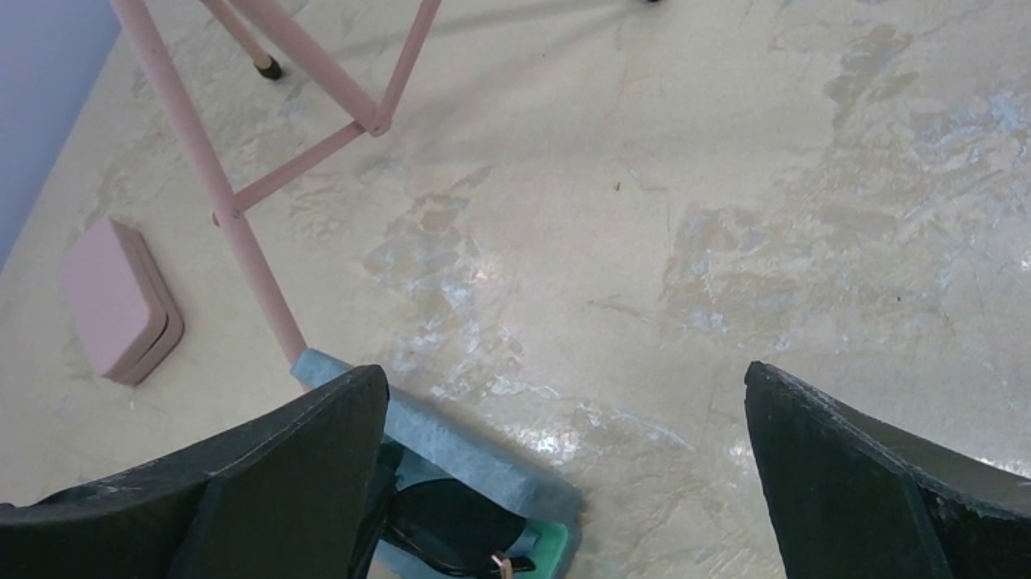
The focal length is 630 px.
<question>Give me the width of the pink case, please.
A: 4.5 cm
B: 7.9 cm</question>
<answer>B</answer>
